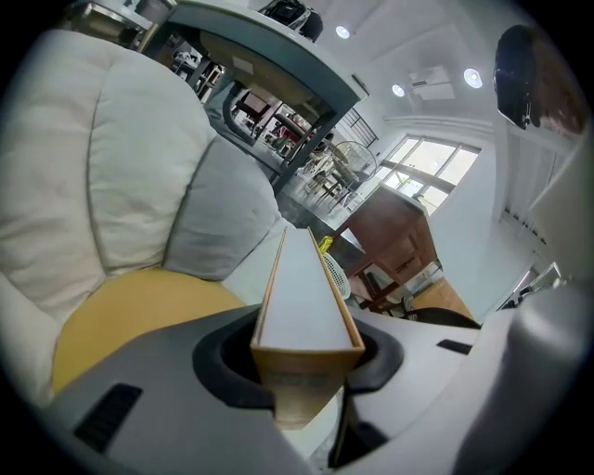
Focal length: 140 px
How far from the camera would you say the spot at pixel (213, 282) is (centimeters)? A rough figure will do. Spell it out.
twenty-eight centimetres
Is the spot at pixel (355, 253) located more distant from the camera compared to the spot at pixel (383, 121)? (yes/no)
no
For the log: distance between the spot at pixel (383, 121) and the spot at pixel (408, 159) (centimeters)? A rough figure will do. Spell it out.
two hundred twelve centimetres
The spot at pixel (374, 284) is it farther from camera than the spot at pixel (181, 249)? (yes/no)
yes
